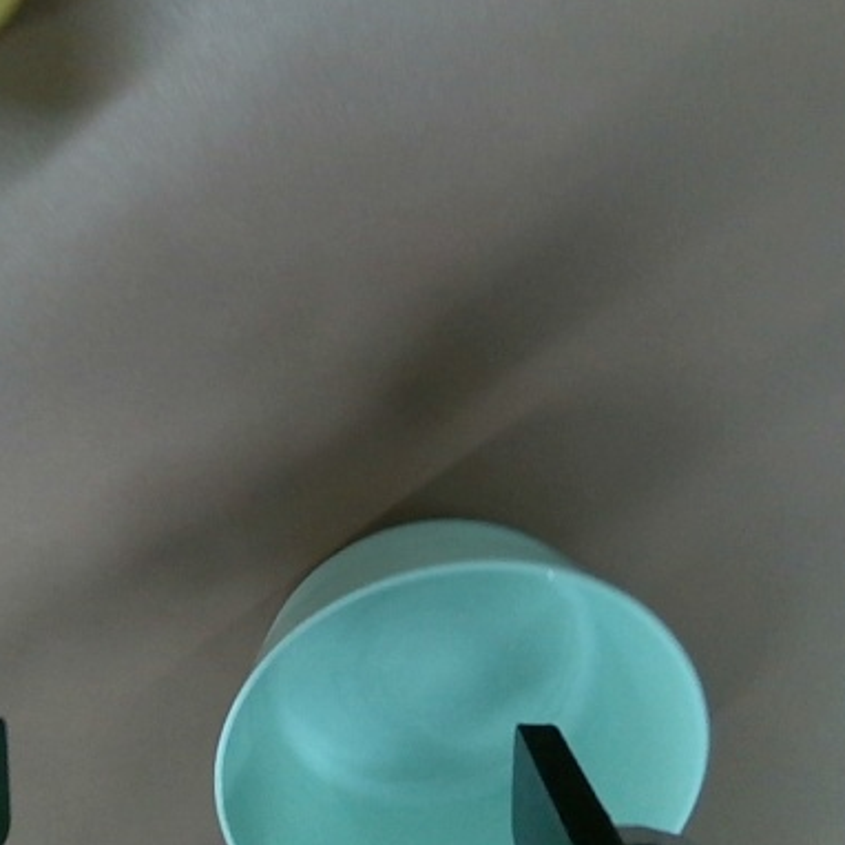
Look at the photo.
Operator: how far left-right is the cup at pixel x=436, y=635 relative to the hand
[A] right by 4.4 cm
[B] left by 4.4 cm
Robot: [A]
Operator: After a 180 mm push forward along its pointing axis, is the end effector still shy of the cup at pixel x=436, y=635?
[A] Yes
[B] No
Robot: [B]
